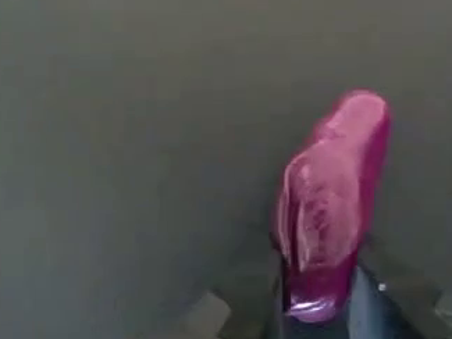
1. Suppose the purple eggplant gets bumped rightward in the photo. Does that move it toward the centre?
no
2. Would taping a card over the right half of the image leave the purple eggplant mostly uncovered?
no
